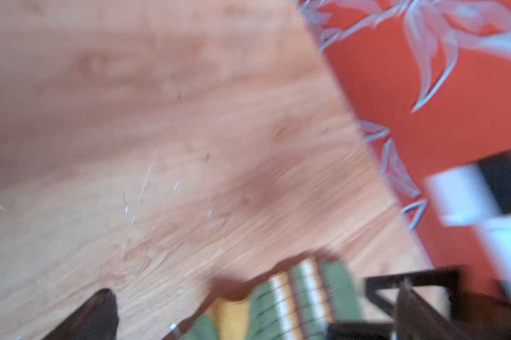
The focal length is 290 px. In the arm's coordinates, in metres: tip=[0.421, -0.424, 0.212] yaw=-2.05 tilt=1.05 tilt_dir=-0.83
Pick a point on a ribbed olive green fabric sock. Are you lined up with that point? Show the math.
Ribbed olive green fabric sock: pixel (307, 296)
Going straight down, the gripper lands at: (132, 304)
Offset right in the image ≈ 0.185 m
Offset up in the image ≈ 0.006 m
Image right, in the arm's axes = (cos(yaw), sin(yaw)) = (cos(-2.05), sin(-2.05)) = (-0.461, -0.887)
Image up, in the arm's axes = (-sin(yaw), cos(yaw)) = (0.887, -0.461)
Move = offset right * image right + offset up * image up = 0.185 * (-0.461, -0.887) + 0.006 * (0.887, -0.461) = (-0.080, -0.167) m
New position = tip + move = (0.421, -0.424) + (-0.080, -0.167) = (0.341, -0.591) m
Length of the move = sqrt((-0.080)^2 + (-0.167)^2) = 0.185 m
Lined up (within 0.02 m)? 0.185 >= 0.02, so no
